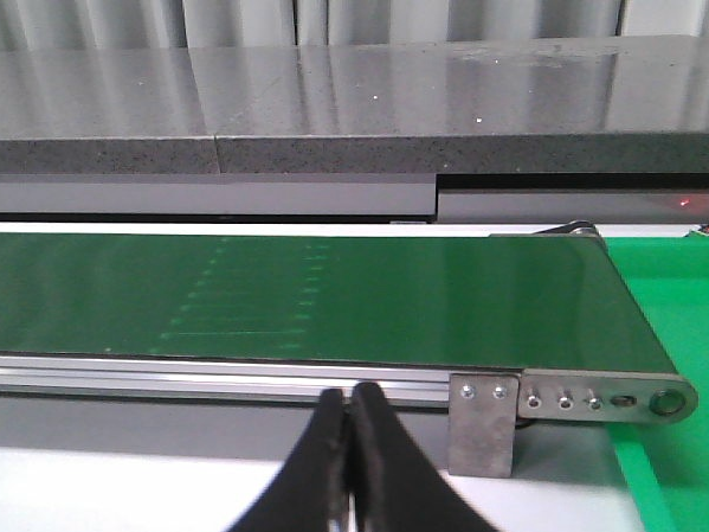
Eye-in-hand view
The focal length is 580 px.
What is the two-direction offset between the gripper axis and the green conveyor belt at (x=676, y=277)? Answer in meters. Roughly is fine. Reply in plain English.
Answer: The sideways and vertical offset from the gripper's axis to the green conveyor belt at (x=676, y=277) is 0.26 m to the right and 0.10 m down.
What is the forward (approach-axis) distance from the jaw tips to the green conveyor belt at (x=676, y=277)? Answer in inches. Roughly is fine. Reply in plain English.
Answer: The green conveyor belt at (x=676, y=277) lies ahead of the gripper tips, along the gripper axis, by 13 in.
